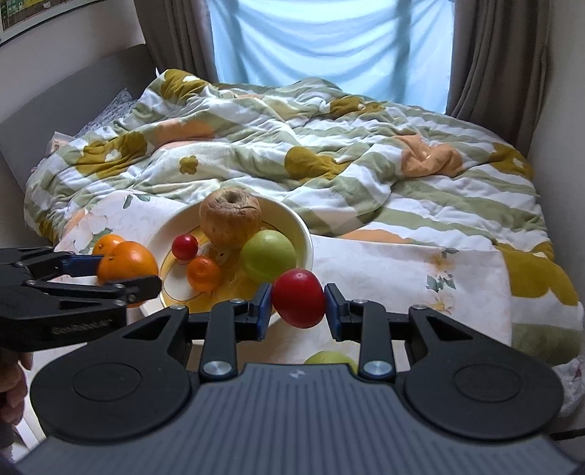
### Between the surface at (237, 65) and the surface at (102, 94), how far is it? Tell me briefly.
Between the surface at (102, 94) and the surface at (237, 65), the distance is 0.820 metres.

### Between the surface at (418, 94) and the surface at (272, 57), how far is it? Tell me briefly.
Between the surface at (272, 57) and the surface at (418, 94), the distance is 0.817 metres.

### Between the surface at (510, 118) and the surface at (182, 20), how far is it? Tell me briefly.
Between the surface at (182, 20) and the surface at (510, 118), the distance is 1.732 metres.

